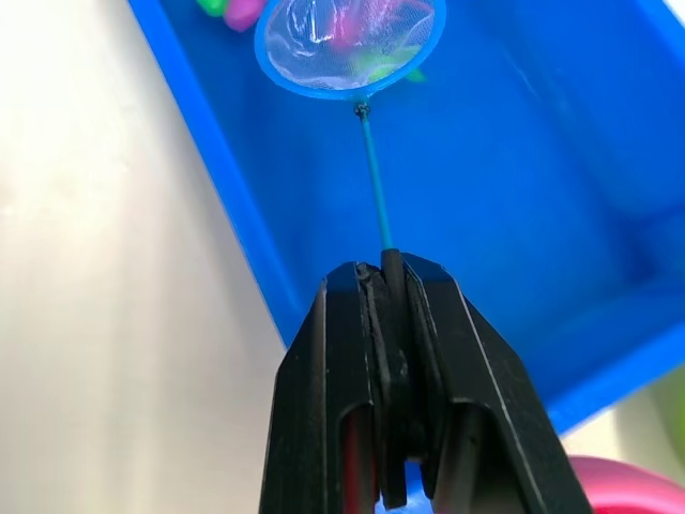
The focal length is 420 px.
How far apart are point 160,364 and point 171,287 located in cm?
3.7

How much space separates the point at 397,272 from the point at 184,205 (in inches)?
6.47

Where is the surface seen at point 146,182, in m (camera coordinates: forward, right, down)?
(0.219, -0.103, -0.037)

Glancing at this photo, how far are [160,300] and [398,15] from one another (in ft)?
0.54

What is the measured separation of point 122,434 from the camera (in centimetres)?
18.8

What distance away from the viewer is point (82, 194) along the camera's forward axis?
215 millimetres

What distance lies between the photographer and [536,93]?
0.717 feet

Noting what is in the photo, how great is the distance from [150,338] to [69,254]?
0.199ft

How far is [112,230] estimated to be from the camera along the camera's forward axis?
21.1cm

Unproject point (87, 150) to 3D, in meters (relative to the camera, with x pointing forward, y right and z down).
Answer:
(0.222, -0.137, -0.055)

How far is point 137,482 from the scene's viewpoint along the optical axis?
7.23 inches

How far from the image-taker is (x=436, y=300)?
69 millimetres

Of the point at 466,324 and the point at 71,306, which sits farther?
the point at 71,306

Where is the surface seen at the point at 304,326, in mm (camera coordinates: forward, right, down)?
(68, -6, 12)

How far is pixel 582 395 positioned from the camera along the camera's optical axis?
4.93 inches

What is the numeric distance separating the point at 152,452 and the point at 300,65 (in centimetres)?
17.8

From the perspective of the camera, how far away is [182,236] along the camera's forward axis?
8.34 inches

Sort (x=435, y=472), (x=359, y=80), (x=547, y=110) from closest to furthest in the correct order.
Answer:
(x=435, y=472)
(x=359, y=80)
(x=547, y=110)

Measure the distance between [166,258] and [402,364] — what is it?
0.17 meters

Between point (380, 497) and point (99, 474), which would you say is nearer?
point (380, 497)

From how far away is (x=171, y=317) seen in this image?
20.2cm

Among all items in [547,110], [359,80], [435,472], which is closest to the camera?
[435,472]

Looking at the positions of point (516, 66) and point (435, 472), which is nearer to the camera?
point (435, 472)
